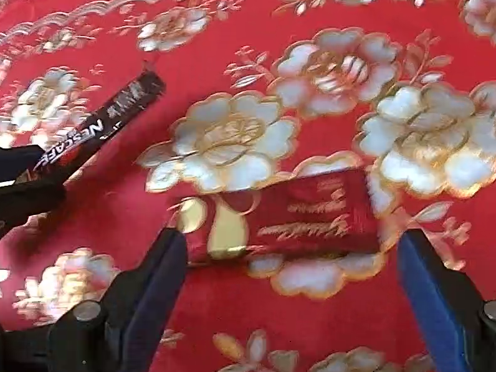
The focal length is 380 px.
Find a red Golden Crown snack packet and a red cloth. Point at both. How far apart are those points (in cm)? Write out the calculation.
Red Golden Crown snack packet: at (321, 214), depth: about 13.8 cm
Red cloth: at (419, 14), depth: about 19.0 cm
Gap in the image plane: about 10.9 cm
Depth gap = 19.0 - 13.8 = 5.2 cm
Straight-line distance = sqrt(gap in the image plane^2 + depth gap^2) = sqrt(10.9^2 + 5.2^2) = 12.1 cm
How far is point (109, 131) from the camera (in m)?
0.167
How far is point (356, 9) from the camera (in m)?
0.202
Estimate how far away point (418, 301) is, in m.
0.094
